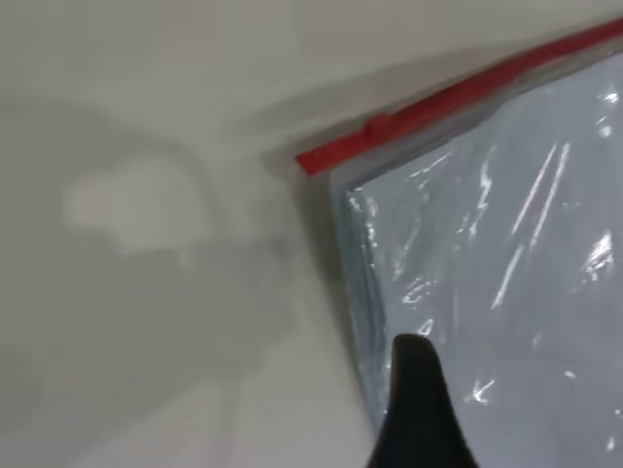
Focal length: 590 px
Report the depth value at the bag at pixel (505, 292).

The estimated depth of the bag at pixel (505, 292) from the camera is 29.3 cm.

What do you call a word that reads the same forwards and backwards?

A word that reads the same both ways is called a palindrome.

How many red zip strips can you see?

There is one red zip strip.

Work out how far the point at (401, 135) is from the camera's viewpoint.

In camera coordinates, the point at (401, 135) has a depth of 25.9 cm.

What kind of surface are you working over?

A pale, smooth surface

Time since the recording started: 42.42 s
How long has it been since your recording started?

42.42 s

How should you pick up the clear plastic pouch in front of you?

Gently, gripping it by an edge

